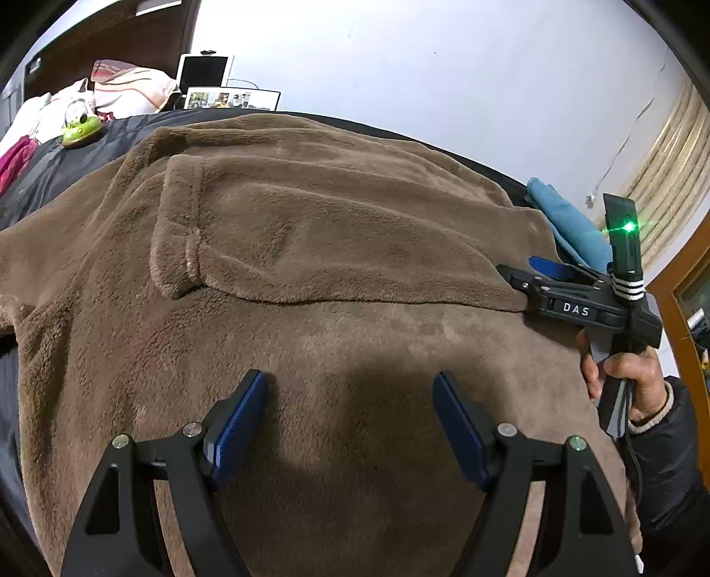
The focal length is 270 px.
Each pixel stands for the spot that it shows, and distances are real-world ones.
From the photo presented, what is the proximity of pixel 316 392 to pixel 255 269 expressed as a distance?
69 millimetres

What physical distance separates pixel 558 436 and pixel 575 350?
0.113m

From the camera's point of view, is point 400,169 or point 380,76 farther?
point 380,76

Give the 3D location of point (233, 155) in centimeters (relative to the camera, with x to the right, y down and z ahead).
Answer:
(-10.6, -13.4, 20.7)

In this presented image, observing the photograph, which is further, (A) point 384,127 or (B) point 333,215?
(A) point 384,127

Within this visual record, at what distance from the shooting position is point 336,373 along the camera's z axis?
132mm

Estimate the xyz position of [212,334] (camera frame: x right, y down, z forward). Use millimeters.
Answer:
(-67, 16, 121)

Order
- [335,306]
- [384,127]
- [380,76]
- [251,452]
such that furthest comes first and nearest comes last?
[384,127] → [380,76] → [335,306] → [251,452]

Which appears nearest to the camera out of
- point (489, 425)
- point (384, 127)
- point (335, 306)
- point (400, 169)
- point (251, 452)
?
point (489, 425)

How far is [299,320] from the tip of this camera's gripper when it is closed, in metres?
0.038

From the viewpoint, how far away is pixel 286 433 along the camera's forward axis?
108 millimetres

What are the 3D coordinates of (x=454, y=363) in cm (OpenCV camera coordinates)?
(6.4, 3.8, 15.5)

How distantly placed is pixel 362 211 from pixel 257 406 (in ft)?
0.421

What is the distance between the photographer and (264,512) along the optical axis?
0.085m

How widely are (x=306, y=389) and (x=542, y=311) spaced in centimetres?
17.9

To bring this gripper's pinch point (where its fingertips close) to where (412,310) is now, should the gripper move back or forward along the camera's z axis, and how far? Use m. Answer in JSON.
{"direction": "forward", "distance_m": 0.039}

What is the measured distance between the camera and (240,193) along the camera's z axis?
14.0 cm

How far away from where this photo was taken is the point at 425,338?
160 mm

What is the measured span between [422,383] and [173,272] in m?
0.141

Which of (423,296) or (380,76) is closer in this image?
(423,296)

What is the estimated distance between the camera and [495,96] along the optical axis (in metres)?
0.646

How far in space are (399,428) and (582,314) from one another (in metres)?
0.152

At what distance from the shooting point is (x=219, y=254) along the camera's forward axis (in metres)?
0.124

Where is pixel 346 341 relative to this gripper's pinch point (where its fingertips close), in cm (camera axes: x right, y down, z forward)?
(-0.1, -1.4, 1.3)

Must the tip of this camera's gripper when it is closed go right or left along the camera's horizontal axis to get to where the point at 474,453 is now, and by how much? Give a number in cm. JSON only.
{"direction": "right", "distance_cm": 3.9}

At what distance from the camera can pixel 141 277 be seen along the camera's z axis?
0.122 meters

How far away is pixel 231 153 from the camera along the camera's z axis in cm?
20.8
